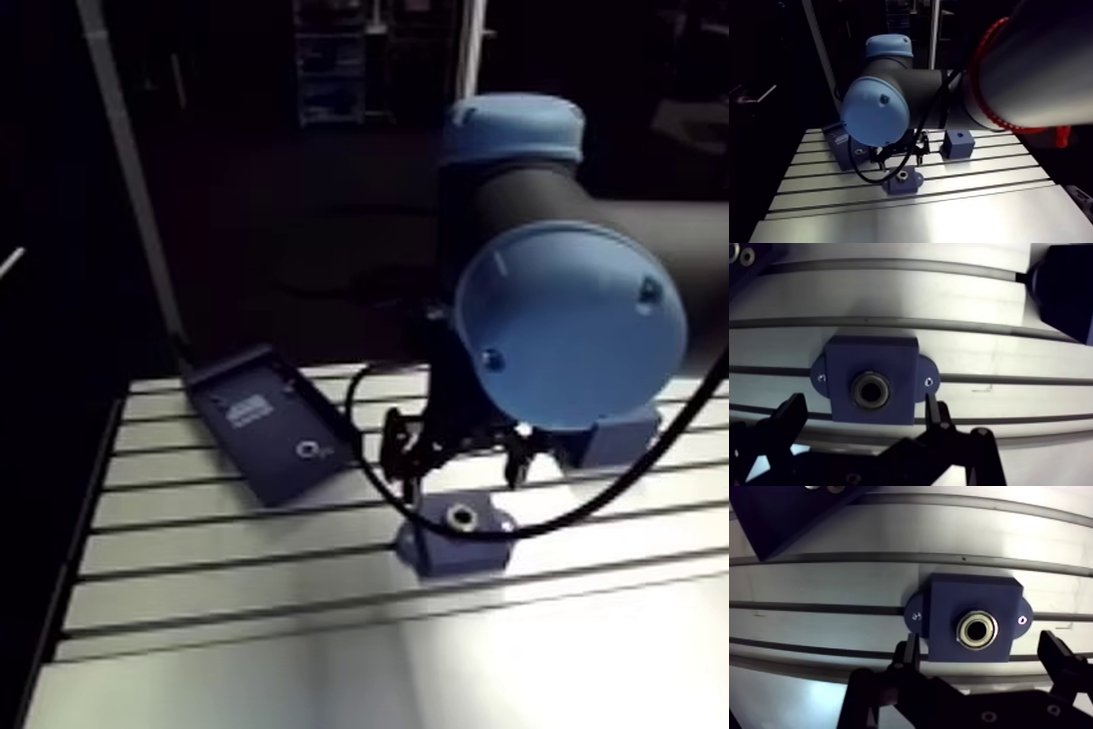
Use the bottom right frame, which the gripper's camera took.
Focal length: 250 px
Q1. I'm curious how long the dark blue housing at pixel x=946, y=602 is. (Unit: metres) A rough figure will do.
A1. 0.12

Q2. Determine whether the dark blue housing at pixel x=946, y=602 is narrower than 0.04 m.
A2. No.

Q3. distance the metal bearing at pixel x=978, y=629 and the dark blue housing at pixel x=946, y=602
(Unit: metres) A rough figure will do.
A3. 0.03

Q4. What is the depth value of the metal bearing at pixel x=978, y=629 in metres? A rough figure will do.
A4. 0.20

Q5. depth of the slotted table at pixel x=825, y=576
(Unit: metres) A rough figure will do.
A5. 0.21

